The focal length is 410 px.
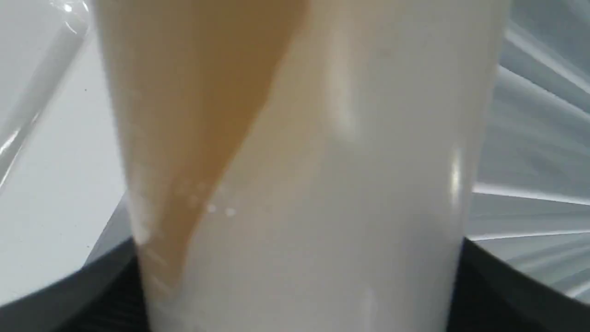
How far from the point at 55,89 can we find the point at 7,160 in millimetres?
62

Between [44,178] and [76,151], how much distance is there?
0.110 feet

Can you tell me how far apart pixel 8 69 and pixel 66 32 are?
0.146 ft

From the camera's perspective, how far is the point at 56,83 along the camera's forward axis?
30.1 cm

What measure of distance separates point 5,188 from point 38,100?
2.99 inches

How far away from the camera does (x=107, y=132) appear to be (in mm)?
383

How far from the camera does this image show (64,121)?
12.95 inches

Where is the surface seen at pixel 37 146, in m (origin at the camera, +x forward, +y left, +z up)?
(0.318, 0.198, 0.008)

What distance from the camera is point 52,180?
13.96 inches

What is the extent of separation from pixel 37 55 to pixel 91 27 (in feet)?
0.14

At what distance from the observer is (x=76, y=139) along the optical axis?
0.35 meters

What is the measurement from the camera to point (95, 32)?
0.30 m

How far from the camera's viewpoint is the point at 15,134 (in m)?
0.29

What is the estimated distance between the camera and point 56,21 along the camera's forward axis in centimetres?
27.1

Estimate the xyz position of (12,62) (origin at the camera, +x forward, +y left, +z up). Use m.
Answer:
(0.261, 0.179, 0.059)

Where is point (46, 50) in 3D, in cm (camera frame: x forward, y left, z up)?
(27.7, 16.7, 7.1)

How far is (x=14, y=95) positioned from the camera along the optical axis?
0.28 metres

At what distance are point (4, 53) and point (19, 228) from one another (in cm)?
17.0
